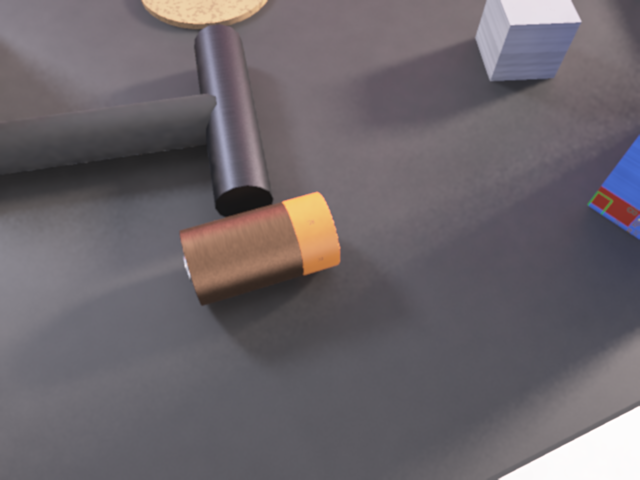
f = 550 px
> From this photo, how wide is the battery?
31 millimeters
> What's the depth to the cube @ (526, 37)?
289 millimeters
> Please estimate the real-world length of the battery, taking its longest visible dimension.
61 millimeters
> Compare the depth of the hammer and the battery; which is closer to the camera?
the battery
